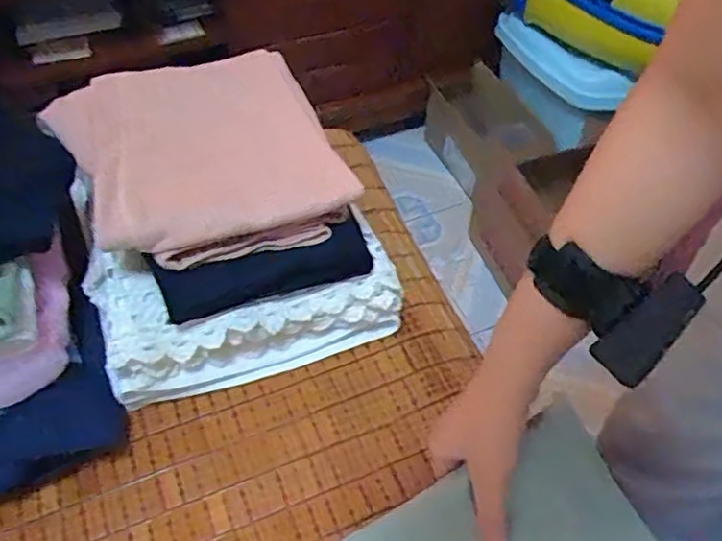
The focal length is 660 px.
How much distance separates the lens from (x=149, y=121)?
0.56 metres

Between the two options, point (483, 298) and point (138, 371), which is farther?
point (483, 298)

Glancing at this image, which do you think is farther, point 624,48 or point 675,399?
point 624,48

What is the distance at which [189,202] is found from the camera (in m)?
0.50

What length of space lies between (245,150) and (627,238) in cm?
31.1

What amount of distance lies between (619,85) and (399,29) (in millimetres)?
455

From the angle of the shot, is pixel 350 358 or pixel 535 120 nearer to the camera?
pixel 350 358

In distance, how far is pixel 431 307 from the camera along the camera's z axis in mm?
619

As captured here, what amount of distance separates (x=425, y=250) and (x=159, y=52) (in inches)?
25.24

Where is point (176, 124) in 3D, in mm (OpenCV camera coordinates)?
(-156, -124, 554)

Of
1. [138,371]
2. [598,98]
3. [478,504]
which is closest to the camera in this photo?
[478,504]

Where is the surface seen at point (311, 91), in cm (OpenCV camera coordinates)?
(-10.4, -37.8, 138.4)

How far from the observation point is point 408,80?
4.870ft

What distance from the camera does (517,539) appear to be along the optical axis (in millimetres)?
438

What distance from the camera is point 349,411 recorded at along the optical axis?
1.778 feet

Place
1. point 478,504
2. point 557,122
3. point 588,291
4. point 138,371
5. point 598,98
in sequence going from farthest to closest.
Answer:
point 557,122 > point 598,98 > point 138,371 > point 478,504 > point 588,291

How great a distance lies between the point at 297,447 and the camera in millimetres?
520

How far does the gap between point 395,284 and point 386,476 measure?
0.15 meters

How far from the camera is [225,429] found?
0.53 metres

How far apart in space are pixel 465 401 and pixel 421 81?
1.19 metres

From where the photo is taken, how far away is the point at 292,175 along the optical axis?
0.54 m

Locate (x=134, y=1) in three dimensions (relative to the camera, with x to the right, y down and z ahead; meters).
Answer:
(-0.381, -0.454, 1.106)

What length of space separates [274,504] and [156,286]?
7.44 inches
